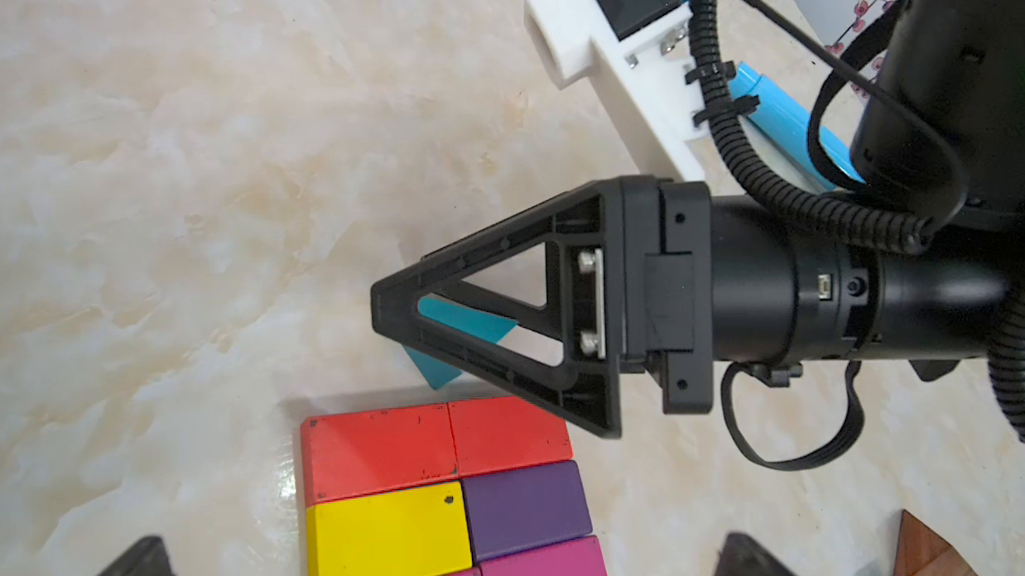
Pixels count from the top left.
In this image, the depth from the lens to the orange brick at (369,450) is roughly 9 inches.
